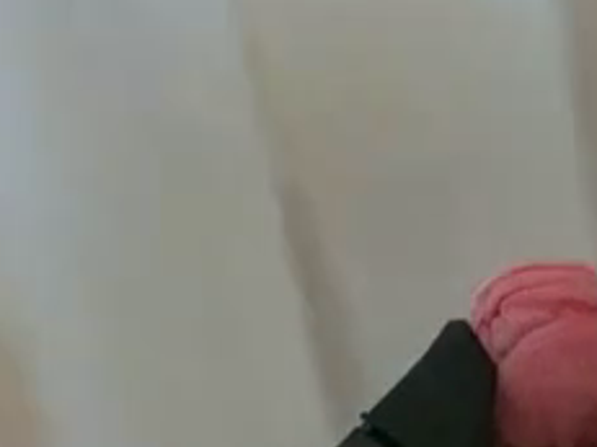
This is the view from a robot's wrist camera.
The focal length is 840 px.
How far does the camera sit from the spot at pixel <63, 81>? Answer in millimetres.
It's about 151 millimetres away.
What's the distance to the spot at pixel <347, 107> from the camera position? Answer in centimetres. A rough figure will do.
It's roughly 15 centimetres from the lens.
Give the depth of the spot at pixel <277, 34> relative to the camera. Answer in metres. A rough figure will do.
Estimated at 0.15 metres.
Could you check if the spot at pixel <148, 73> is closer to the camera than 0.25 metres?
Yep.
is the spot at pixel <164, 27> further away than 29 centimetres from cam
Nope.
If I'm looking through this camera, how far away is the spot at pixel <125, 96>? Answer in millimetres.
The camera is 150 millimetres from the spot at pixel <125, 96>.
